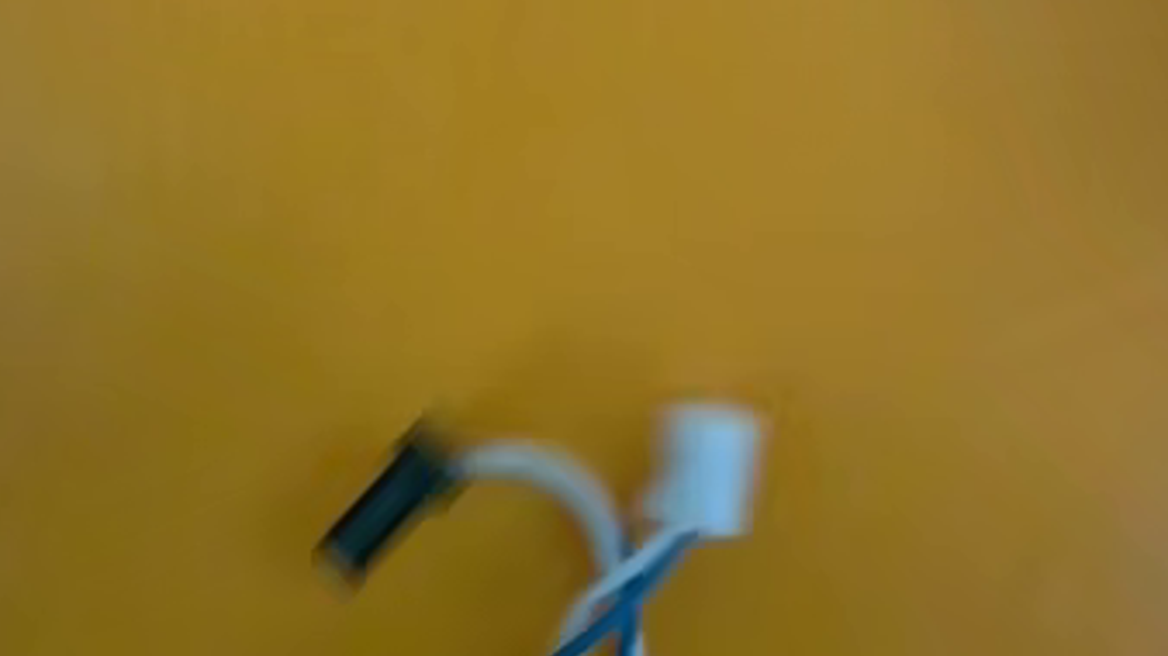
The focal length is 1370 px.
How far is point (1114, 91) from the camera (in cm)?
9.3
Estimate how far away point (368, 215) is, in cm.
9.5
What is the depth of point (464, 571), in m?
0.100
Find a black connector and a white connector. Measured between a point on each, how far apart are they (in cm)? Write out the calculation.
Black connector: at (423, 467), depth ≈ 9.6 cm
White connector: at (710, 467), depth ≈ 9.6 cm
Offset in the image plane ≈ 2.0 cm
Depth offset = 9.6 - 9.6 = 0.0 cm
Distance = √(offset in the image plane² + depth offset²) = √(2.0² + 0.0²) = 2.0 cm
